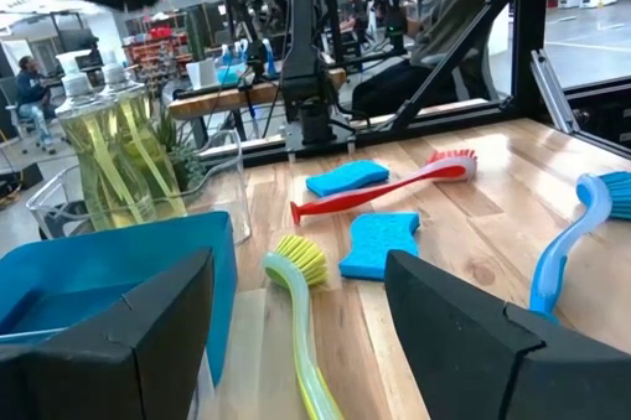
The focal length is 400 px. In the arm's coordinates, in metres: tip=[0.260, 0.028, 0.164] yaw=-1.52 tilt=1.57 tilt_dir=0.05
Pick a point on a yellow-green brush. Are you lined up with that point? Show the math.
Yellow-green brush: pixel (298, 333)
Where the gripper would land if it went straight down: below the image
Gap right in the image ≈ -0.022 m
Gap up in the image ≈ 0.171 m
Image right, in the arm's axes = (cos(yaw), sin(yaw)) = (cos(-1.52), sin(-1.52)) = (0.051, -0.999)
Image up, in the arm's axes = (-sin(yaw), cos(yaw)) = (0.999, 0.051)
Move = gap right × image right + gap up × image up = -0.022 × (0.051, -0.999) + 0.171 × (0.999, 0.051) = (0.170, 0.031) m
New position = tip + move = (0.260, 0.028) + (0.170, 0.031) = (0.430, 0.059) m
Length of the move = √(0.170² + 0.031²) = 0.173 m
Lined up (within 0.02 m)? 0.173 ≥ 0.02, so no
